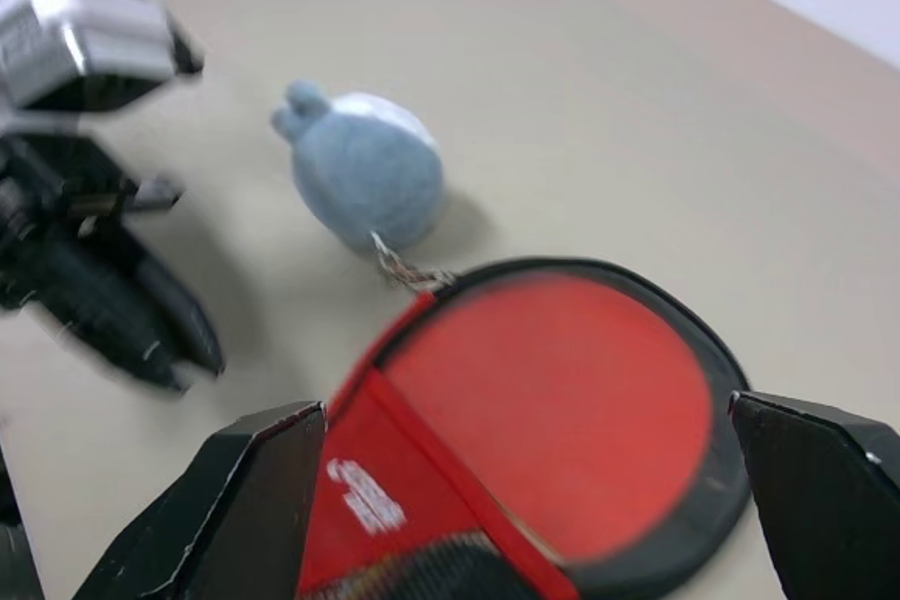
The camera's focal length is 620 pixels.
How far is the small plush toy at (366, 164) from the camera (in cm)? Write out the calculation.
True span ≈ 7.6 cm
Endpoints: (340, 97), (398, 248)
Span in the image = √((398 - 340)² + (248 - 97)²) = 162 px
Depth = focal length × true span / span in the image = 620 × 7.6 / 162 = 29.1 cm
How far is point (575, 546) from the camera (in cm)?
23.6
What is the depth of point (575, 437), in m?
0.268
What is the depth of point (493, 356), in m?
0.288
